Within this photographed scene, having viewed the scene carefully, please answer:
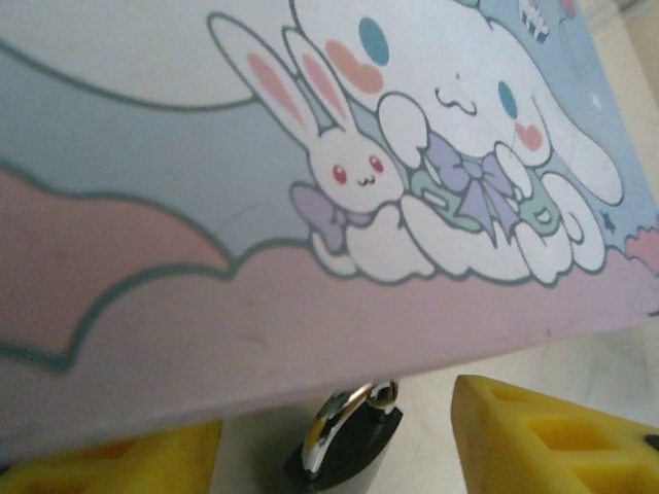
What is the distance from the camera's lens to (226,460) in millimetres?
97

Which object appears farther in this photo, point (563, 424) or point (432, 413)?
point (432, 413)

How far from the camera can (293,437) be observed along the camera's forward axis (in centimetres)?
10.9

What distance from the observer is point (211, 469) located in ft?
0.29

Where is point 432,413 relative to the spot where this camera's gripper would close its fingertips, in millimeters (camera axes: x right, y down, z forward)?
(34, 24, 47)

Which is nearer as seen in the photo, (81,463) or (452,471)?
(81,463)

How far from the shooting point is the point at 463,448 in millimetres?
87

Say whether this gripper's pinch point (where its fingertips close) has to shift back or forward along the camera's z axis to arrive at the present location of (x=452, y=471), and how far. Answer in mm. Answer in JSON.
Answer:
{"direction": "forward", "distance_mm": 44}

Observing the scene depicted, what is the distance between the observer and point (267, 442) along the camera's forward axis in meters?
0.10

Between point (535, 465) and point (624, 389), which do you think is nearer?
point (535, 465)

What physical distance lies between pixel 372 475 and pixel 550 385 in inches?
4.43

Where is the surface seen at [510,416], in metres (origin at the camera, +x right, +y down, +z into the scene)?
(0.031, 0.030, 0.070)

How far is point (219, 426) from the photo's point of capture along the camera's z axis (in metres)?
0.09

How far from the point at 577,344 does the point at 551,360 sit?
31 mm

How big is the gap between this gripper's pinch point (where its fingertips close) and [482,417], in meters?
0.03

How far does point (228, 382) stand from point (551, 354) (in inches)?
7.53

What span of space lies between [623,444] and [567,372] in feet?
0.52

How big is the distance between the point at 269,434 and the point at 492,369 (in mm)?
102

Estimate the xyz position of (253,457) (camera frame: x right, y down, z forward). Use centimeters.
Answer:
(-1.9, 5.4, 10.1)

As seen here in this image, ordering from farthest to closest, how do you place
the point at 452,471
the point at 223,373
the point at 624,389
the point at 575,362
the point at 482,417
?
the point at 624,389 → the point at 575,362 → the point at 452,471 → the point at 482,417 → the point at 223,373

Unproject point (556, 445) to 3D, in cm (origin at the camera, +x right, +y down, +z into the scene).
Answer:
(4.1, 3.6, 7.2)

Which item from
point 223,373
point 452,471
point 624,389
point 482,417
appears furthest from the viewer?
point 624,389

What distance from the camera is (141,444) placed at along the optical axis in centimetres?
6.3

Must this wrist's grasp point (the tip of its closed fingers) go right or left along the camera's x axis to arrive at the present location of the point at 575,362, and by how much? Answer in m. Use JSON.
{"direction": "right", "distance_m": 0.124}

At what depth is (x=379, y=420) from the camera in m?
0.11

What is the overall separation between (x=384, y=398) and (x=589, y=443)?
46 mm

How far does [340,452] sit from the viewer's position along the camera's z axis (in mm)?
102
